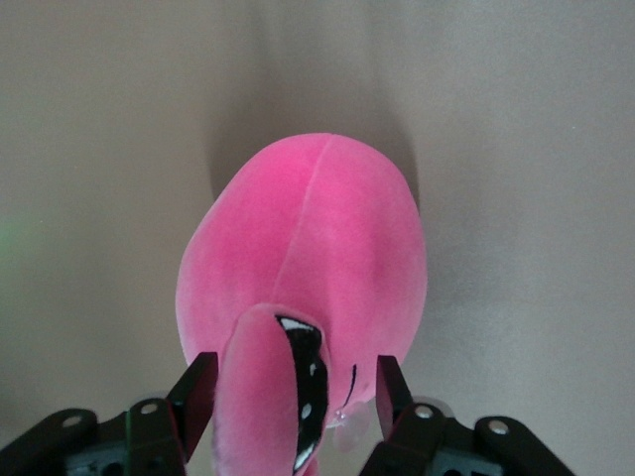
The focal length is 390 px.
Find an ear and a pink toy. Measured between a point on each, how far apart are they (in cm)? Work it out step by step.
Ear: pixel (256, 391), depth ≈ 11.2 cm
Pink toy: pixel (303, 280), depth ≈ 14.9 cm
Offset across the image ≈ 3.1 cm
Depth offset = 14.9 - 11.2 = 3.7 cm
Straight-line distance = √(offset across the image² + depth offset²) = √(3.1² + 3.7²) = 4.8 cm
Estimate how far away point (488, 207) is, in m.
0.24
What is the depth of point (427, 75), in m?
0.22
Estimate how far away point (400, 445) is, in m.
0.10
